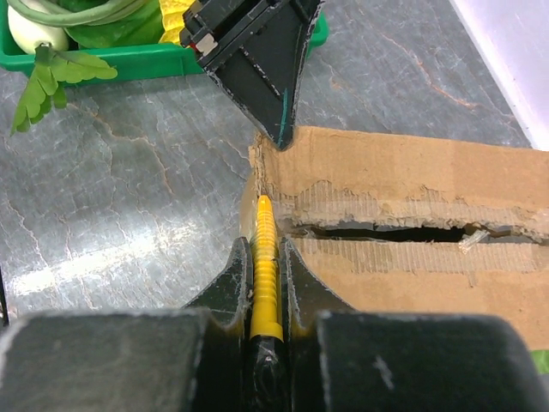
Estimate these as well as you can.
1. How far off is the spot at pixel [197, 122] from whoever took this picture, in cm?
41.8 cm
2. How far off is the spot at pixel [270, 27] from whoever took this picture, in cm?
18.6 cm
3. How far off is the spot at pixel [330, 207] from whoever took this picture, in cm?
22.5 cm
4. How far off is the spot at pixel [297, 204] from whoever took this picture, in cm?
22.2 cm
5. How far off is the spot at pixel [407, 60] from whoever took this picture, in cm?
50.5 cm
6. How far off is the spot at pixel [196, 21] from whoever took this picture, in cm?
15.8 cm
